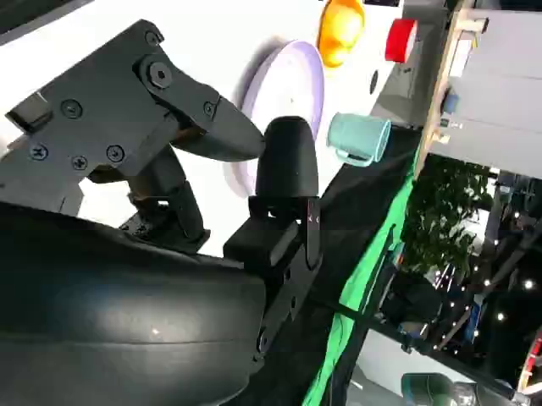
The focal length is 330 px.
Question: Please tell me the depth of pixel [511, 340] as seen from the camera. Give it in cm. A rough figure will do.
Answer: About 455 cm from the camera.

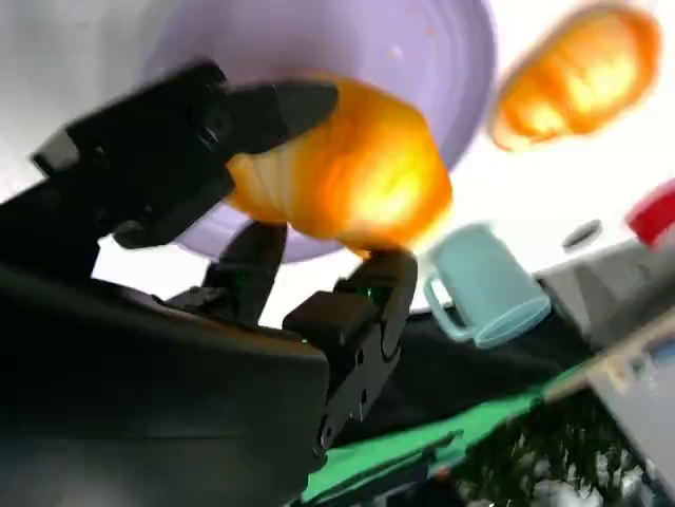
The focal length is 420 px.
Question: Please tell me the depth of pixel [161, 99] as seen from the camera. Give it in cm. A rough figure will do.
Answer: About 8 cm from the camera.

